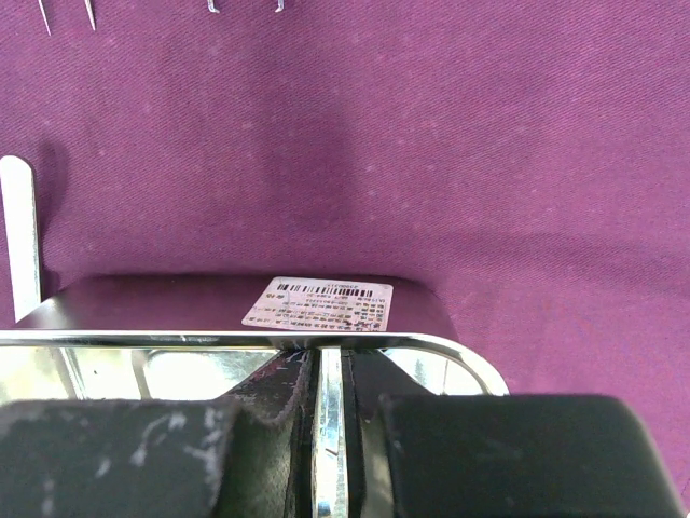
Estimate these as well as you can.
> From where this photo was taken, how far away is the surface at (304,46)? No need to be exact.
Approximately 4 inches.
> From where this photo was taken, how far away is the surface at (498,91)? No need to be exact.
Approximately 5 inches.
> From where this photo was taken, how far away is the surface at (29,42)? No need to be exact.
Approximately 4 inches.
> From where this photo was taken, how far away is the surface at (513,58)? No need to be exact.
Approximately 4 inches.
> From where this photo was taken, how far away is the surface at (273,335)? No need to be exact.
Approximately 4 inches.
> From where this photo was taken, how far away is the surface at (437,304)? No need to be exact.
Approximately 5 inches.
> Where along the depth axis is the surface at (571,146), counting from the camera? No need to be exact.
Maybe 5 inches.
